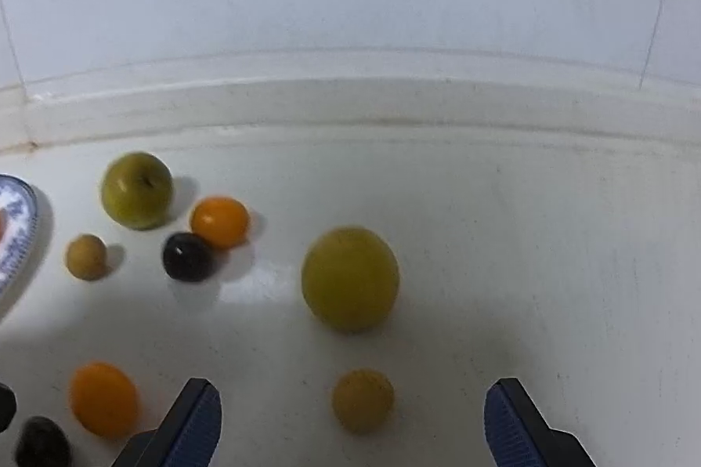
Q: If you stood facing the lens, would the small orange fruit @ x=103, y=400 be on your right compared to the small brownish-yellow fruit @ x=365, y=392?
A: Yes
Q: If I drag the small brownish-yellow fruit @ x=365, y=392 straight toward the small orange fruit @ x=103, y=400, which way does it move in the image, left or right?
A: Left
